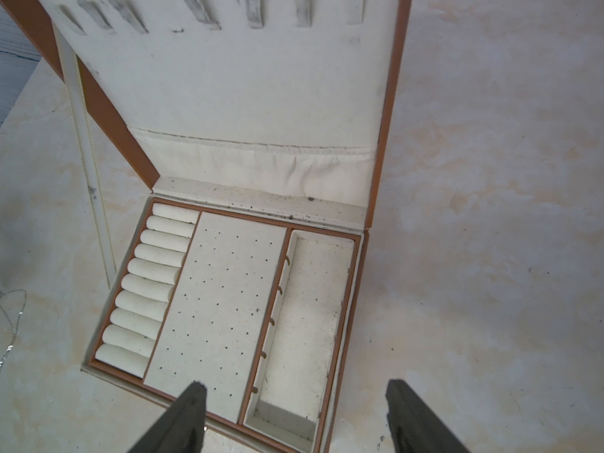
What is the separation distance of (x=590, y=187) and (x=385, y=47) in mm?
255

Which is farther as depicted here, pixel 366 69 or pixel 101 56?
pixel 101 56

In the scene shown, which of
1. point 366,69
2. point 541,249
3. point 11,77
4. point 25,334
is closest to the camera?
point 366,69

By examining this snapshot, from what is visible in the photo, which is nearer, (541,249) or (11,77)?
(541,249)

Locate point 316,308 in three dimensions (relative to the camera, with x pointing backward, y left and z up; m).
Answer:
(-0.204, -0.012, -0.063)

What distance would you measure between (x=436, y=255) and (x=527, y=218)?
0.288ft

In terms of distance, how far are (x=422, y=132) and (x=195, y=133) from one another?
236 millimetres

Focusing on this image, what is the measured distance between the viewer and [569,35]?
0.294 m

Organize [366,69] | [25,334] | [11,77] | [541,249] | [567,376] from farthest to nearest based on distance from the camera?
1. [11,77]
2. [25,334]
3. [541,249]
4. [567,376]
5. [366,69]

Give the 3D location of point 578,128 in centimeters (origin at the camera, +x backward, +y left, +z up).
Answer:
(-26.1, -26.9, 8.8)

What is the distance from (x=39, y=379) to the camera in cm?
27.8

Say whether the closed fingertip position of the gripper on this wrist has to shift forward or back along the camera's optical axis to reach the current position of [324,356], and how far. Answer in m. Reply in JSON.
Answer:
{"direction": "forward", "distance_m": 0.099}

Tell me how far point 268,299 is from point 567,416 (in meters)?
0.247

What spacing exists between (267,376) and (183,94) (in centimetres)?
20.7

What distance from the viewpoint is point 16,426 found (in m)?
0.266

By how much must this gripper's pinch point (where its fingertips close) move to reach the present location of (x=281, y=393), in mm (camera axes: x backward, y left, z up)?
(-96, 14, -64)

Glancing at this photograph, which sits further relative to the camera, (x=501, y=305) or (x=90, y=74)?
(x=501, y=305)

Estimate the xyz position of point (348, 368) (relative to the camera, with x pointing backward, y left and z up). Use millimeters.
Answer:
(-228, -42, -123)

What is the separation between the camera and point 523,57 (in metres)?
0.296

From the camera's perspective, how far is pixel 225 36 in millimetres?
145

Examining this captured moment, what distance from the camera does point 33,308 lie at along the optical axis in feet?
1.019

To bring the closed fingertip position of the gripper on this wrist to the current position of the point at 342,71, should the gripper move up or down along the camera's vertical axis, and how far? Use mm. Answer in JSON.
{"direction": "up", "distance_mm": 133}

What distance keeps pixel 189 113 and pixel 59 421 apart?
0.340 metres

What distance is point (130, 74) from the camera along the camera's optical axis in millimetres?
183

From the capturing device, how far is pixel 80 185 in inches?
14.26

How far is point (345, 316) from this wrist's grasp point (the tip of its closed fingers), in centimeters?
10.2

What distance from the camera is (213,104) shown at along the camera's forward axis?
0.601 ft
